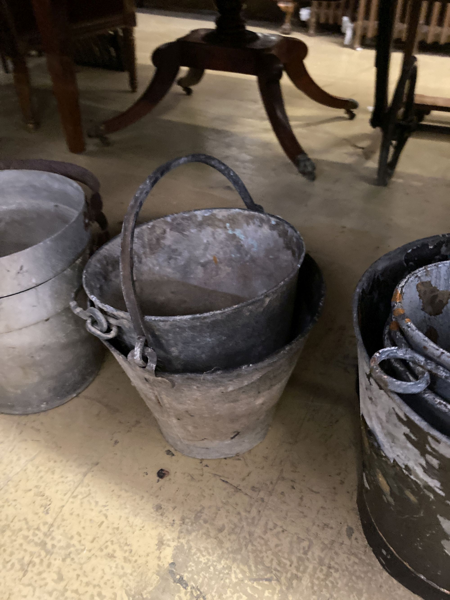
Input: How long is the bucket rim at (208, 313), as best you can tell in mm? Write numbers in words.
Output: Two hundred eighty-one millimetres.
Input: Planning a pinch grasp on the rusty metal bucket at (224, 391): how wide is it in mm? Write numbers in words.
Output: Two hundred eighty-three millimetres.
Input: What length does the metal handle loop at (132, 222) have in mm? Write numbers in words.
Output: Two hundred sixty-two millimetres.
Input: Estimate the distance between the camera and the wooden table leg at (282, 119). Use mm. Write numbers in words.
Output: One thousand six hundred twenty millimetres.
